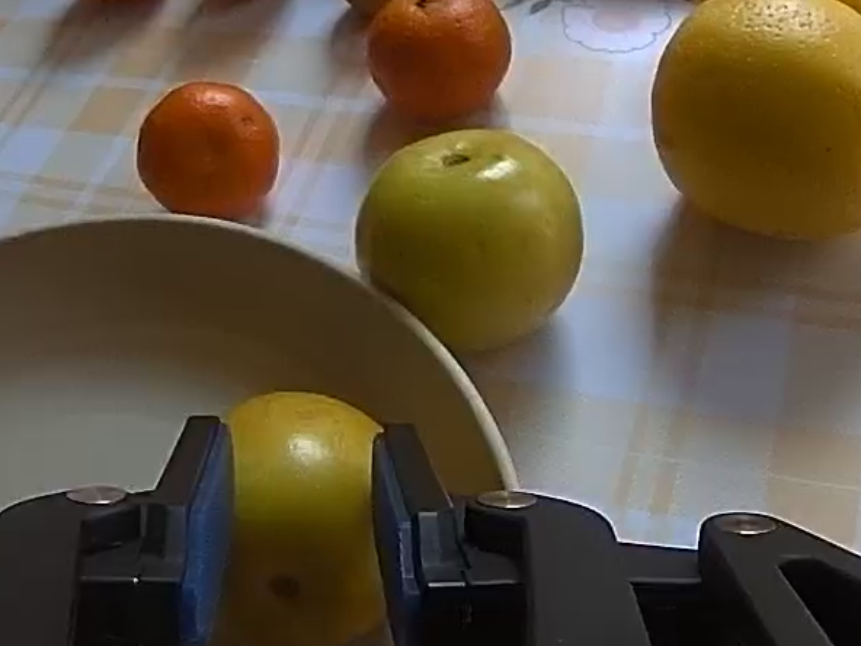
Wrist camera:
Does sliding the orange at <205, 141> across to the big lemon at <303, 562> bring it closer to the camera or take it farther from the camera?
Answer: closer
Measured from the big lemon, is the orange at <205, 141> up or down in the camera frame?
Answer: up
Imagine someone sliding the orange at <205, 141> over to the green apple. Right or left, in the image?
Answer: right
Does the green apple span more than 2.6cm in width? True or false?
Answer: true
